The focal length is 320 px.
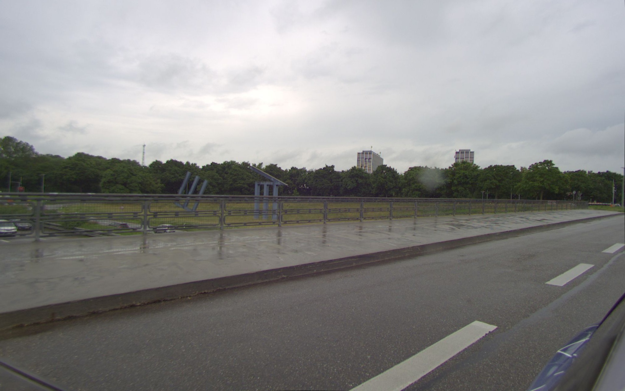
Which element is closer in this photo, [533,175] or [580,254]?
[580,254]

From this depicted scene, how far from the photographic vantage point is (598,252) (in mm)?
9335

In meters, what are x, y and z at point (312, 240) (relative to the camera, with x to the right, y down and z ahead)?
(0.13, 1.28, 8.89)

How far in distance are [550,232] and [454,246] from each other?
300 inches

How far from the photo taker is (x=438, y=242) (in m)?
9.58

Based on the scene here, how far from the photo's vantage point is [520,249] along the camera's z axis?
9713 mm

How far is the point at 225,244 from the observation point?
7.69 m

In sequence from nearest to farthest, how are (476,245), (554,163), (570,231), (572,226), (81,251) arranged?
(81,251) < (476,245) < (570,231) < (572,226) < (554,163)

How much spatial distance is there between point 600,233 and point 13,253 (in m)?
20.7

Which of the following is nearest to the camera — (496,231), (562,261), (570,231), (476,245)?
(562,261)

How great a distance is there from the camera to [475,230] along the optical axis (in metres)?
12.4

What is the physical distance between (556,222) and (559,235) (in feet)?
17.5

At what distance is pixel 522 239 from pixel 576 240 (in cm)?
207

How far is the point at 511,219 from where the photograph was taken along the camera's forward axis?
1826 cm

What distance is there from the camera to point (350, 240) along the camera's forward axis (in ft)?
29.7

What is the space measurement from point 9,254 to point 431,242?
31.9 ft

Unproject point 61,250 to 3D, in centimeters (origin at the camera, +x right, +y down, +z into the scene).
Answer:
(-484, 110, 632)

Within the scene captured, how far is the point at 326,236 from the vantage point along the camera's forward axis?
9.54 metres

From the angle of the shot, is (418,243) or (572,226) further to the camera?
(572,226)

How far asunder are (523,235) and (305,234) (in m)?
9.91

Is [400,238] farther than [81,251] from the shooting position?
Yes

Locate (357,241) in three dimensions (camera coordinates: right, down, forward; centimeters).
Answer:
(139, 133, 905)

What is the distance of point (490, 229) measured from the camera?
1306 cm
